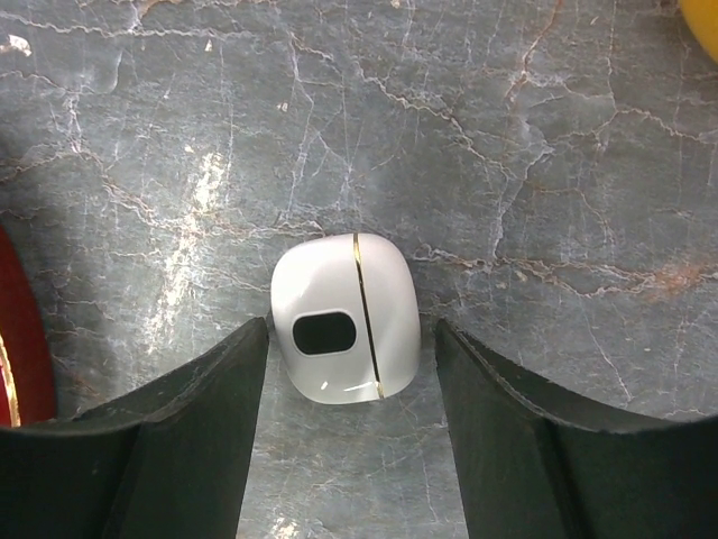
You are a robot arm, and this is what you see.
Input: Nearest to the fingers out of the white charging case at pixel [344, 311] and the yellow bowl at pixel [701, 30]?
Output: The white charging case is the nearer one.
